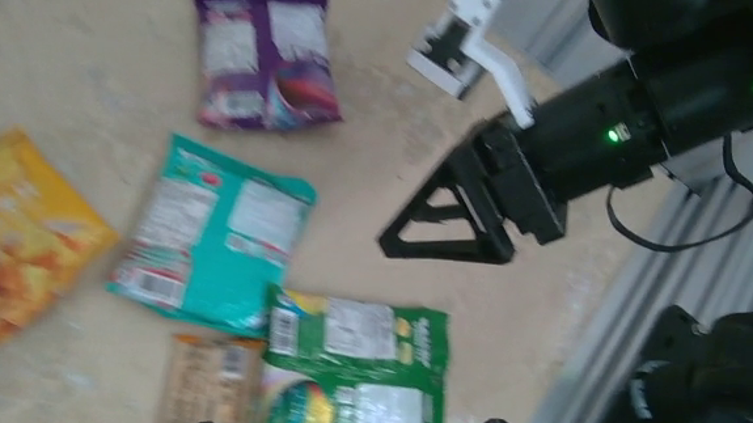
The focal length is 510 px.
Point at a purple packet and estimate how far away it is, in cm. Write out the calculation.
Position in the image: (265, 68)
Endpoints: (202, 59), (327, 54)
Size in the image = sqrt((327 - 202)^2 + (59 - 54)^2) = 125 px
Real size: about 11.9 cm
Depth = focal length * real size / size in the image = 510 * 11.9 / 125 = 48.6 cm
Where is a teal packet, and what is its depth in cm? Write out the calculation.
Position in the image: (221, 223)
Endpoints: (181, 320), (242, 162)
Size in the image = sqrt((242 - 181)^2 + (320 - 162)^2) = 169 px
Real size: about 14.4 cm
Depth = focal length * real size / size in the image = 510 * 14.4 / 169 = 43.5 cm
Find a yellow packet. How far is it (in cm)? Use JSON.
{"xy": [15, 233], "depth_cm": 39.2}
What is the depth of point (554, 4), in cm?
60.2
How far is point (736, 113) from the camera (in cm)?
22.5
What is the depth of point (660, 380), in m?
0.450
